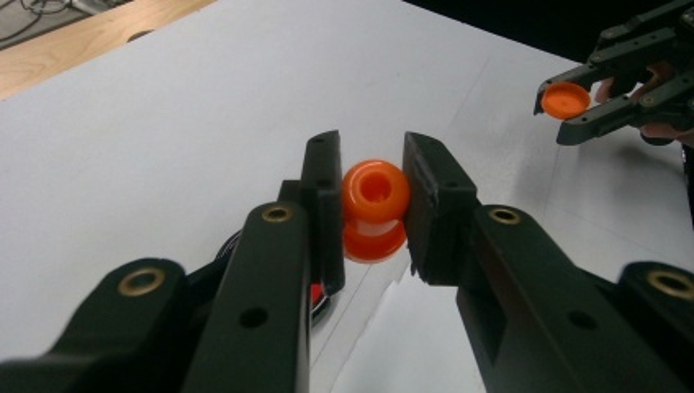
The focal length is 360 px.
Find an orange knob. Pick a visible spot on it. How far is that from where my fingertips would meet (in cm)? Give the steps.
Where the fingertips would meet: pixel (362, 181), depth ~ 10.8 cm
Orange knob: pixel (374, 184), depth ~ 10.1 cm
Ahead = object depth - fingertip depth = 10.1 - 10.8 = -0.7 cm
Right of the fingertips ~ 0.3 cm
Down from the fingertips ~ 0.1 cm
Total distance = sqrt(ahead**2 + right**2 + down**2) = sqrt((-0.7)**2 + 0.3**2 + 0.1**2) = 0.8 cm
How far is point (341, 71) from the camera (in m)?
0.342
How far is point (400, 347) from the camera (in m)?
0.189
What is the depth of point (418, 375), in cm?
18.1
